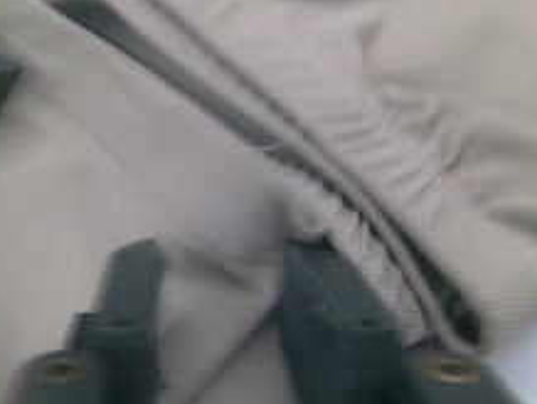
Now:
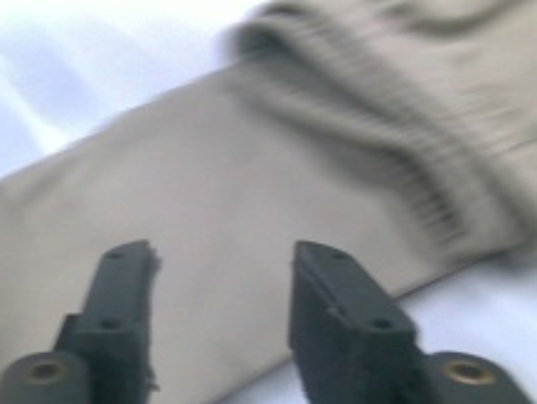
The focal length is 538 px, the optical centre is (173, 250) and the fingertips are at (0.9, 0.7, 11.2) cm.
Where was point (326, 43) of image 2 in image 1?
[169, 20]
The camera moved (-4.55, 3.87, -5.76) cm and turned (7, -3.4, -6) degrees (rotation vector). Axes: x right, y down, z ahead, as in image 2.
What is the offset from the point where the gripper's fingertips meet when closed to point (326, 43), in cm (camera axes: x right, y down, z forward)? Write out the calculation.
Same point in image 1: (169, 20)
Lens distortion: small
With the camera's turn undone = (169, 20) rotated by (-7, 3.4, 6) degrees = (220, 96)
Disparity in x = 220 − 326 = -106 px
Pixels from centre = 220 − 173 = 47 px
Depth = (focal length × move right − pixels from centre × move ahead) ÷ disparity = (538 × (-4.55) − 47 × (-5.76)) ÷ (-106) = (-2447.9 − (-270.72)) ÷ (-106) = -2177.18 ÷ (-106) = 20.5 cm
Right of the camera = (x − centre x) × depth ÷ focal length = (326 − 173) × 20.5 ÷ 538 = 5.8 cm
Down from the camera = (y − centre y) × depth ÷ focal length = (43 − 250) × 20.5 ÷ 538 = -7.9 cm
Offset = (right, down, depth) − fingertips = (5.8, -7.9, 20.5) − (0.9, 0.7, 11.2) = (4.9, -8.6, 9.3) cm
Between the fingers? no
